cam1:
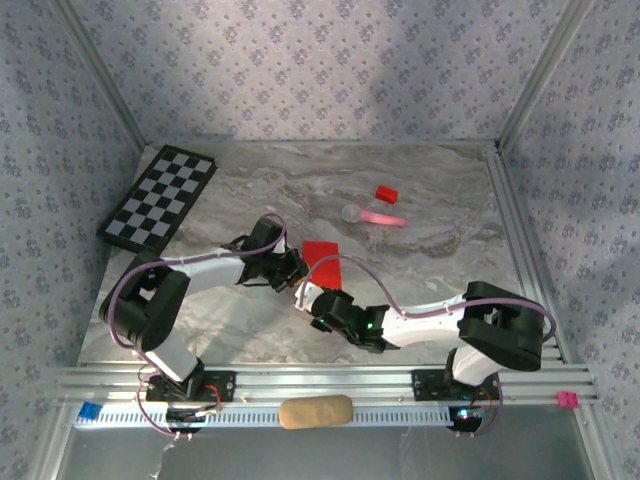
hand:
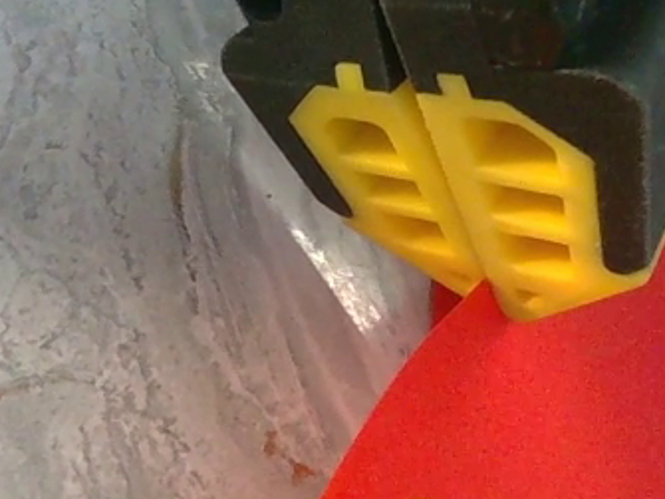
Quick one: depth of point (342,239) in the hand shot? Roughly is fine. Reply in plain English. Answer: Around 17 cm.
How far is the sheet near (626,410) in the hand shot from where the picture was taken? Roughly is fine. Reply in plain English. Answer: Roughly 16 cm.
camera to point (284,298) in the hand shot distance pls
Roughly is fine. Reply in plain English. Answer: The depth is 16 cm.
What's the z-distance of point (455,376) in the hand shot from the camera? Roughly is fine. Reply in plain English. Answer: I'd estimate 14 cm.
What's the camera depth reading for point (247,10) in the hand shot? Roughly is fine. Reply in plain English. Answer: Roughly 9 cm from the viewpoint.
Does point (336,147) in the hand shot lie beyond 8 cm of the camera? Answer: yes
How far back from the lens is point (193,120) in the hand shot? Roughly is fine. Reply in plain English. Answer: It's roughly 17 cm from the lens.
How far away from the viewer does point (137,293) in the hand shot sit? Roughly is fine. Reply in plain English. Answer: Somewhere near 15 cm.
